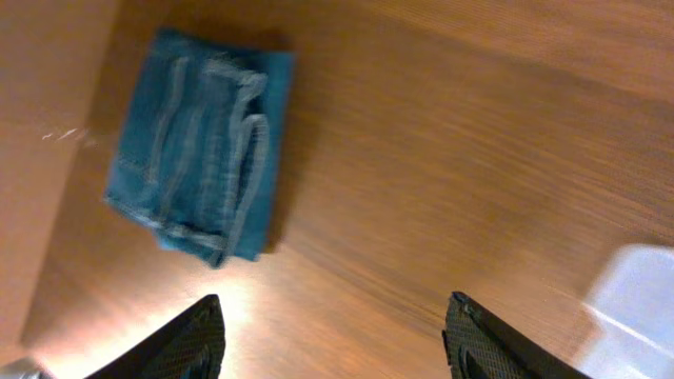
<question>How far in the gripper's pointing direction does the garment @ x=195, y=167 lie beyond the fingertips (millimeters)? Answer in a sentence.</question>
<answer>Projected onto the approach axis, the distance from the fingertips to the garment @ x=195, y=167 comes to 270 mm.</answer>
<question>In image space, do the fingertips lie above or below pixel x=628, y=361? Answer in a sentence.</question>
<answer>In the photo, the fingertips are above pixel x=628, y=361.</answer>
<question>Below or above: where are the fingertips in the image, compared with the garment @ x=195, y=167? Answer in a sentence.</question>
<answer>In the image, the fingertips are below the garment @ x=195, y=167.</answer>
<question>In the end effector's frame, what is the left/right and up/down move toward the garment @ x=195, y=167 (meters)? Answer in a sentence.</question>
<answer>In the gripper frame, pointing the fingers straight at the garment @ x=195, y=167 calls for a shift of 0.154 m left and 0.068 m down.</answer>
